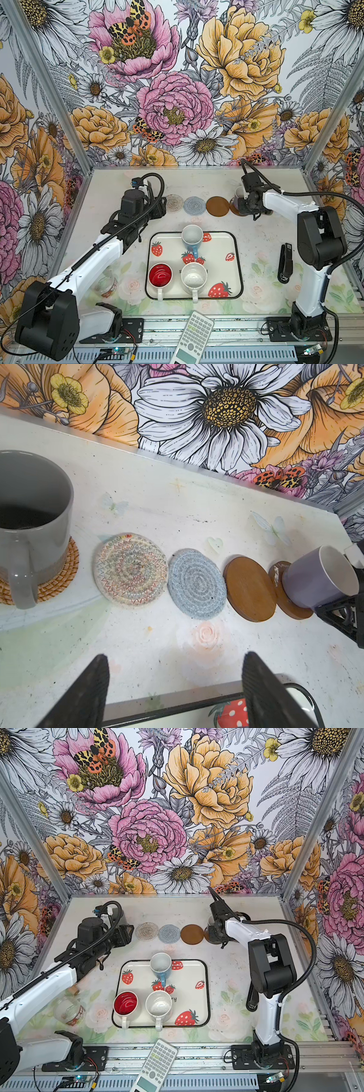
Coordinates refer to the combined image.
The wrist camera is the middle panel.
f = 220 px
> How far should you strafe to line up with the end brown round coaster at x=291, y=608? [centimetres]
right 21.7 centimetres
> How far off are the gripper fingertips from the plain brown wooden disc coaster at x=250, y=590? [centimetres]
about 32.2 centimetres
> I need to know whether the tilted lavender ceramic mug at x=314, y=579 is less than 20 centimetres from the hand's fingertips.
no
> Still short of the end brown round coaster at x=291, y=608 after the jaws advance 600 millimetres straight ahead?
no
